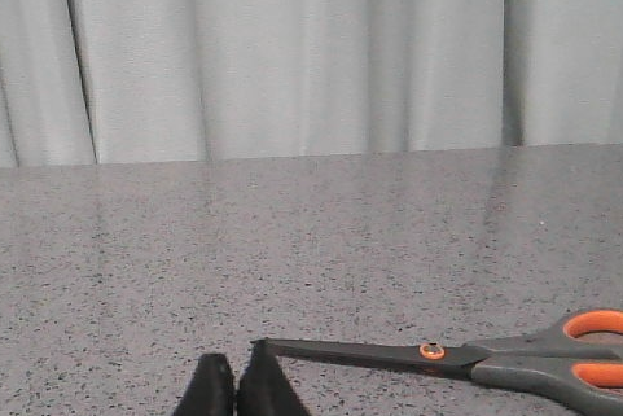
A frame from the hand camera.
required lateral move for the scissors at 557,363 = right
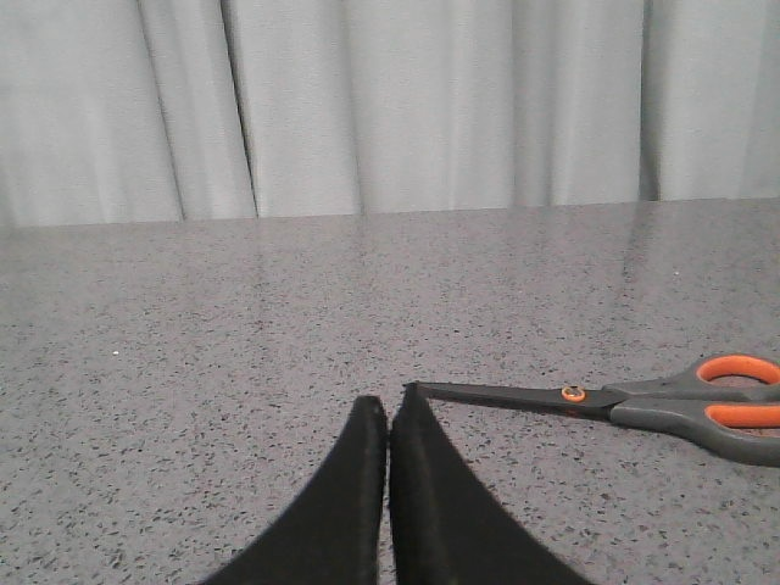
required lateral move for the scissors at 686,405 = right
